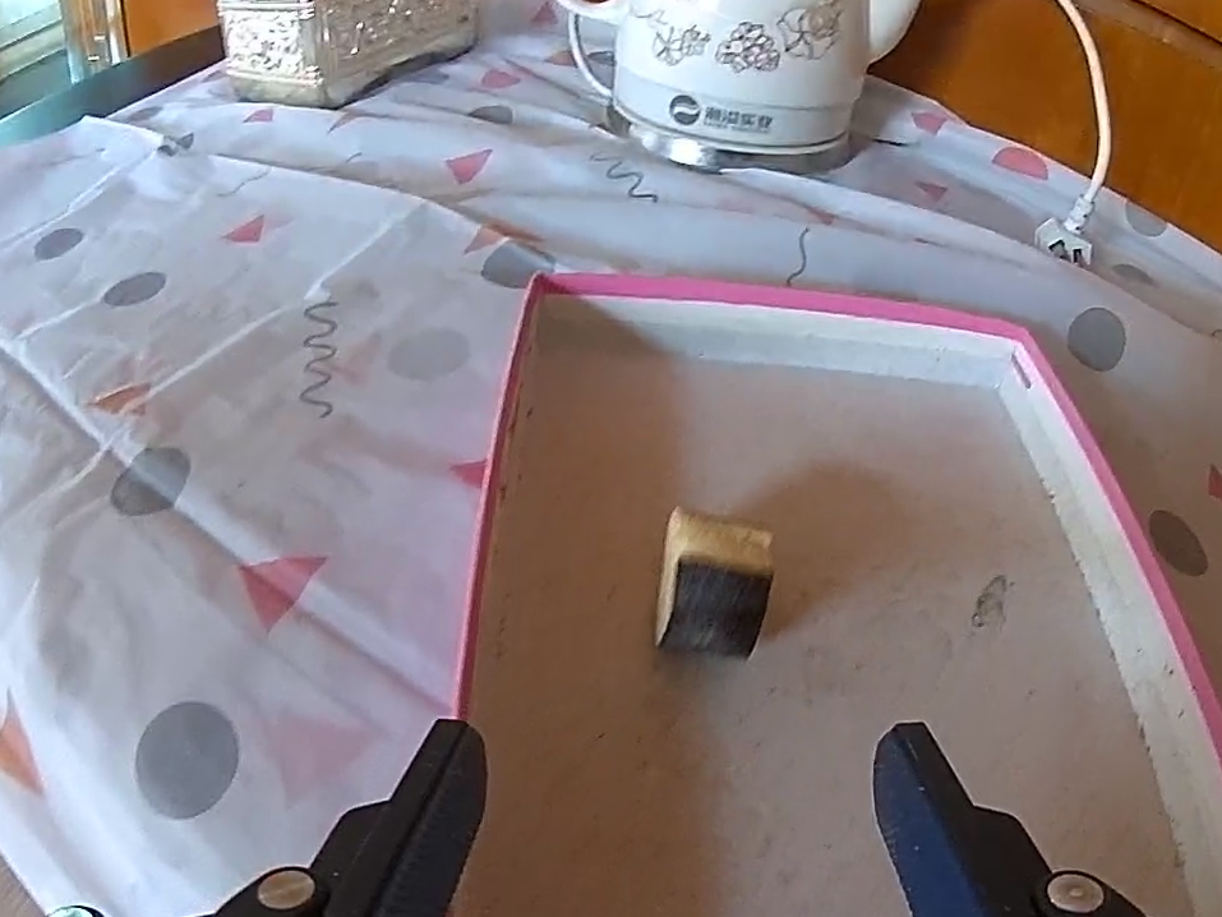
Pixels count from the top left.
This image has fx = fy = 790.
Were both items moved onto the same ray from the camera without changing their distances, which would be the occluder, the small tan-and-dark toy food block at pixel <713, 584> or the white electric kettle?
The small tan-and-dark toy food block
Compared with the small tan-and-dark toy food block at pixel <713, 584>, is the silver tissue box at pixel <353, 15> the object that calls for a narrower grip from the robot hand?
No
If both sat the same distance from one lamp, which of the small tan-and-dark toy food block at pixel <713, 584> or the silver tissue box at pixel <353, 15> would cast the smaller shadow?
The small tan-and-dark toy food block
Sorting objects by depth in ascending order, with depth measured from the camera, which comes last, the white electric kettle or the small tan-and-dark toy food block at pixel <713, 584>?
The white electric kettle
